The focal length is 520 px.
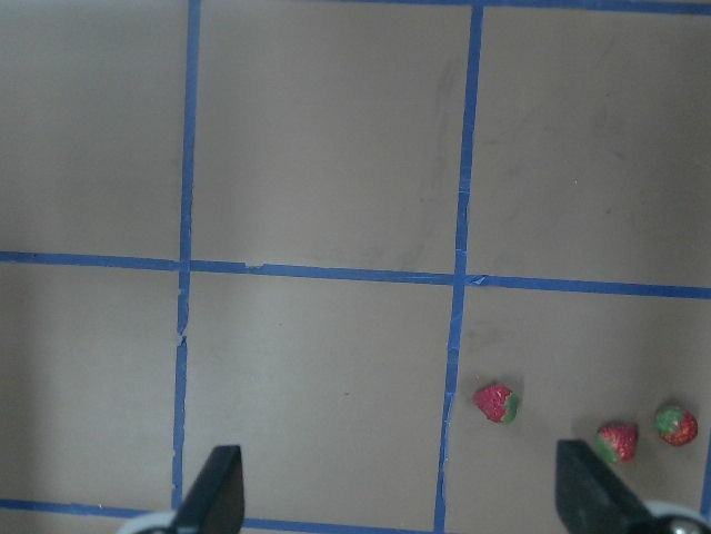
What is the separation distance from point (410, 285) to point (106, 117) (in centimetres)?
30.2

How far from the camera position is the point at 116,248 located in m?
0.458

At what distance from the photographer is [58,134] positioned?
45.1 centimetres

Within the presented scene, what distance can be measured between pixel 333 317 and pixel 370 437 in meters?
0.115

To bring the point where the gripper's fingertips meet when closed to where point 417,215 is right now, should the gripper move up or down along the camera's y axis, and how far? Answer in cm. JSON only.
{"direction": "up", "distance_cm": 10.3}

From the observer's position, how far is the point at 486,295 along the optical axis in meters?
0.451

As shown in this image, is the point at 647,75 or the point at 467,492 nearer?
the point at 647,75

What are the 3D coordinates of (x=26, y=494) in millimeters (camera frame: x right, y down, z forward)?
(-313, 214, 485)

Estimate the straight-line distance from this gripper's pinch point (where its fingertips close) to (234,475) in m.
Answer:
0.051

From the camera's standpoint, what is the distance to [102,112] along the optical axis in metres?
0.448

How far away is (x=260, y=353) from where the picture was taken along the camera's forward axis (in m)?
0.463

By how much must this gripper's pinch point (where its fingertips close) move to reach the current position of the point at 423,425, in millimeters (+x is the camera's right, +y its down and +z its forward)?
(48, 83, 303)

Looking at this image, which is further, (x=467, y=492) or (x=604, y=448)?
(x=467, y=492)

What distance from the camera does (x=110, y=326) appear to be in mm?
464

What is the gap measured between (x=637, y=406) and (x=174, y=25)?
0.521 metres

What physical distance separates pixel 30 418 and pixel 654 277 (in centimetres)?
57.5

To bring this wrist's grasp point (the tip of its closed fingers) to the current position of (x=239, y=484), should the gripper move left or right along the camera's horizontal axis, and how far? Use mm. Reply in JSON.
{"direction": "left", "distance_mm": 45}

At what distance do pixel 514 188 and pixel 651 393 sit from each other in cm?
21.8

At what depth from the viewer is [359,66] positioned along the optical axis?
1.430ft

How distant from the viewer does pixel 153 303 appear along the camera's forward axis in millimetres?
461

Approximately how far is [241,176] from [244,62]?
0.096 m

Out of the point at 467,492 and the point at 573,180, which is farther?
the point at 467,492

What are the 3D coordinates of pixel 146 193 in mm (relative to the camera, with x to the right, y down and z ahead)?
(-185, -66, 452)

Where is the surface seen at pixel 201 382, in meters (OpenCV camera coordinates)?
(-0.140, 0.103, 0.467)

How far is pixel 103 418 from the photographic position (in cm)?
47.3
